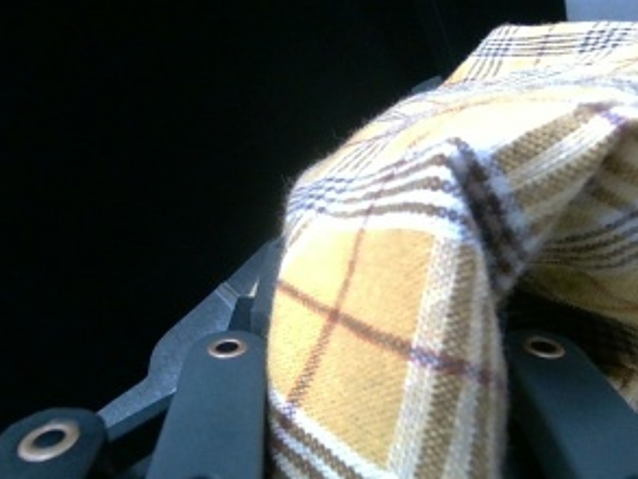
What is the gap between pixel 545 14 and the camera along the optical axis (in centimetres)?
137.9

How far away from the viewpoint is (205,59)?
3.341 feet

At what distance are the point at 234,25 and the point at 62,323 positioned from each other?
2.561 feet

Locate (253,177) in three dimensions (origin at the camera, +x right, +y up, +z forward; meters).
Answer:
(-0.164, 0.156, 1.188)

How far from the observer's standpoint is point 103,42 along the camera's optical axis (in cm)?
90.6

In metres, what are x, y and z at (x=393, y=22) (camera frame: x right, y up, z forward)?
(0.193, 0.567, 1.236)

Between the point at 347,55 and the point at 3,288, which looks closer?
the point at 3,288

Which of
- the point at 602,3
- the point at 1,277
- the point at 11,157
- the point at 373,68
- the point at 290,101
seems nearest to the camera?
the point at 11,157

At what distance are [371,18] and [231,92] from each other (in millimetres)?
420

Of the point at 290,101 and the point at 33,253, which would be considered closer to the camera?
the point at 33,253

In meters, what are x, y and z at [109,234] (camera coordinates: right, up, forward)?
(-0.471, 0.013, 1.059)

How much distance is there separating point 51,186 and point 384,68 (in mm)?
865

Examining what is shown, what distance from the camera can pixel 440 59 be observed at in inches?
52.36

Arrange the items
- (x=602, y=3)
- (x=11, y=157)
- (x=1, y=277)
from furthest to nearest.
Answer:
1. (x=602, y=3)
2. (x=1, y=277)
3. (x=11, y=157)

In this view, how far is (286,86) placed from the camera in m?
1.145

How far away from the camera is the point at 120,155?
3.288 feet

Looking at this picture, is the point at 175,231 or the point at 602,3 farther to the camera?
the point at 602,3

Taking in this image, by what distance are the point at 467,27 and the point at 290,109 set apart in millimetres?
564

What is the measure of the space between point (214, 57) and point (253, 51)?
95mm

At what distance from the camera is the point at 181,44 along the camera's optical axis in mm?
981

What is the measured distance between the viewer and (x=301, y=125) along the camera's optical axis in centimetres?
120.8

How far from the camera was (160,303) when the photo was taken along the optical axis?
3.900ft

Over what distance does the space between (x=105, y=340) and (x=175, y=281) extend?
219 millimetres
